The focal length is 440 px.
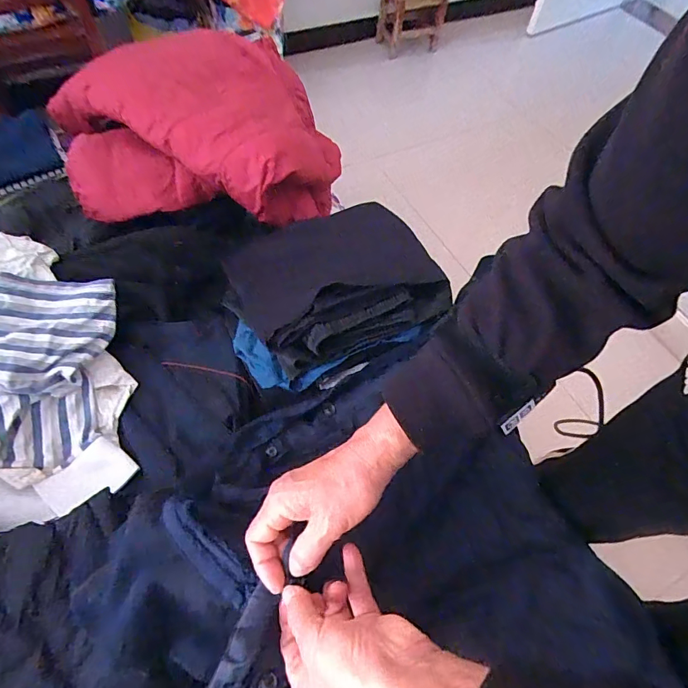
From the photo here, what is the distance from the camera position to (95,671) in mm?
401

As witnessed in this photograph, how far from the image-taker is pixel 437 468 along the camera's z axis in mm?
610

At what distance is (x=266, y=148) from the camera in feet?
2.355

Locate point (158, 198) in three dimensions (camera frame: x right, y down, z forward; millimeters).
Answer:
(-308, -241, 731)

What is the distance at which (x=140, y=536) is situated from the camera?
386mm

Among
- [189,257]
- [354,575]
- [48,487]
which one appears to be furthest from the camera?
[189,257]

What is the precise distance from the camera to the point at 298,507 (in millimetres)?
334

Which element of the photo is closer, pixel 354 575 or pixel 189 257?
pixel 354 575

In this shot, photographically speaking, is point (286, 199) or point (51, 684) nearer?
point (51, 684)

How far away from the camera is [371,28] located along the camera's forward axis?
2.123m

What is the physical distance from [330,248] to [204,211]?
0.890 ft

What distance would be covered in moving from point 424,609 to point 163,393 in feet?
1.475

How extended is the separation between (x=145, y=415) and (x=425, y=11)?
2256mm

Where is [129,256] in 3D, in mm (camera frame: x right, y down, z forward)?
(-333, -136, 686)

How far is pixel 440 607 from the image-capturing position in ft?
1.782

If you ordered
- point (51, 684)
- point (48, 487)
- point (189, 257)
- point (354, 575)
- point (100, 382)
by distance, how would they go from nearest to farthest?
point (354, 575) < point (51, 684) < point (48, 487) < point (100, 382) < point (189, 257)

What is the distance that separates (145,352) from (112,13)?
1122 mm

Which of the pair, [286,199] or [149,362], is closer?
[149,362]

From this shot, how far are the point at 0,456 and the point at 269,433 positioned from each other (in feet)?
1.081

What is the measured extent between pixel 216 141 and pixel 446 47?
1.988m

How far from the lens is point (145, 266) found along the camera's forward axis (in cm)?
69.4

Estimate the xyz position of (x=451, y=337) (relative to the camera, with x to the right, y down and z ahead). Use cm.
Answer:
(8.5, -0.6, 34.9)

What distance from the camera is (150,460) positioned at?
591 millimetres
